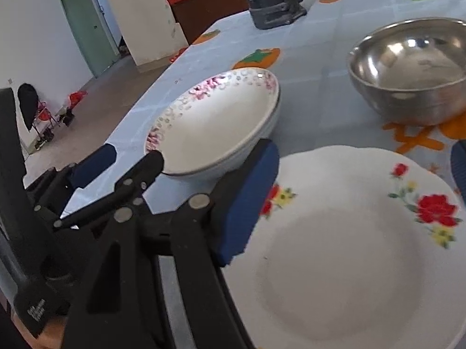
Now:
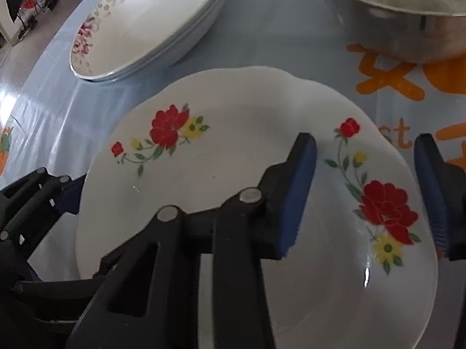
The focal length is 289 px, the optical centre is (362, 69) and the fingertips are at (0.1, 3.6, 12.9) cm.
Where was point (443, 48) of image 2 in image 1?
[449, 109]
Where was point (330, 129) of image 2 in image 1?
[386, 174]
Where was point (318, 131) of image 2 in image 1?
[378, 177]
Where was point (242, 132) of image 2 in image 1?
[322, 192]
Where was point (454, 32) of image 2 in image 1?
[454, 96]
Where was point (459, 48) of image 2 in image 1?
[460, 106]
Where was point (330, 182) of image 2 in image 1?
[394, 207]
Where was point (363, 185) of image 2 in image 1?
[417, 201]
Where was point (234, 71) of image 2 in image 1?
[311, 152]
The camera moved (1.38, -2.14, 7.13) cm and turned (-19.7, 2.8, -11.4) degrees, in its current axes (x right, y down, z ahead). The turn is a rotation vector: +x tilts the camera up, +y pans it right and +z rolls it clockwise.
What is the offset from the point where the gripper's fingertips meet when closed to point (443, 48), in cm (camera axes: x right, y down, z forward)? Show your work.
Same point in image 1: (449, 109)
Lens distortion: too large to triangulate
Depth ≈ 14.2 cm
Right of the camera = (x − centre x) × depth ÷ focal length = (443 − 362) × 14.2 ÷ 289 = 4.0 cm
Down from the camera = (y − centre y) × depth ÷ focal length = (48 − 69) × 14.2 ÷ 289 = -1.0 cm
Offset = (right, down, depth) − fingertips = (4.0, -1.0, 14.2) − (0.1, 3.6, 12.9) = (3.9, -4.6, 1.3) cm
Between the fingers? no
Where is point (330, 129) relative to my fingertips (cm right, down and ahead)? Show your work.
Same point in image 1: (386, 174)
Lens distortion: too large to triangulate
Depth ≈ 12.5 cm
Right of the camera = (x − centre x) × depth ÷ focal length = (330 − 362) × 12.5 ÷ 289 = -1.4 cm
Down from the camera = (y − centre y) × depth ÷ focal length = (129 − 69) × 12.5 ÷ 289 = 2.6 cm
Offset = (right, down, depth) − fingertips = (-1.4, 2.6, 12.5) − (0.1, 3.6, 12.9) = (-1.5, -1.0, -0.4) cm
Between the fingers? maybe
